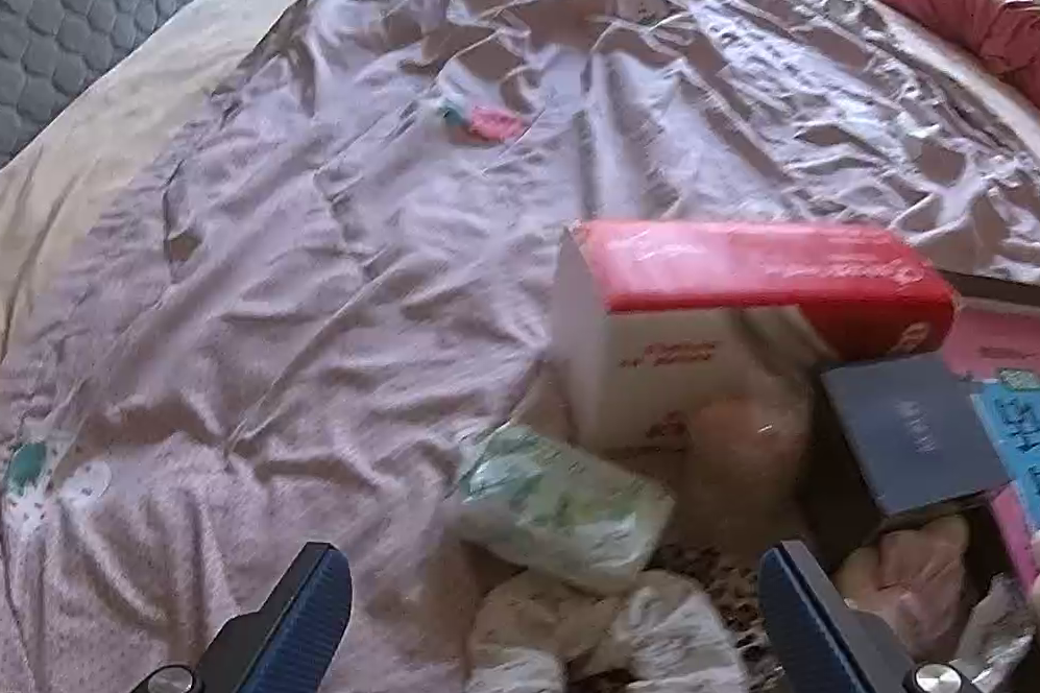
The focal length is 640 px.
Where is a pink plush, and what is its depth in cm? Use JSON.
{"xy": [909, 557], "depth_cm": 20.7}
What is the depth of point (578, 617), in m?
0.205
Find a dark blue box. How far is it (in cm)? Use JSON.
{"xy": [909, 431], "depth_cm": 23.1}
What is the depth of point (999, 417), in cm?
31.2
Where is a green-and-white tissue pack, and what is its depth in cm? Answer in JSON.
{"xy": [566, 504], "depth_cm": 21.7}
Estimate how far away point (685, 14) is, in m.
0.620
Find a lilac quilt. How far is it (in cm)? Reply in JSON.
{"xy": [356, 296], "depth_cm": 31.3}
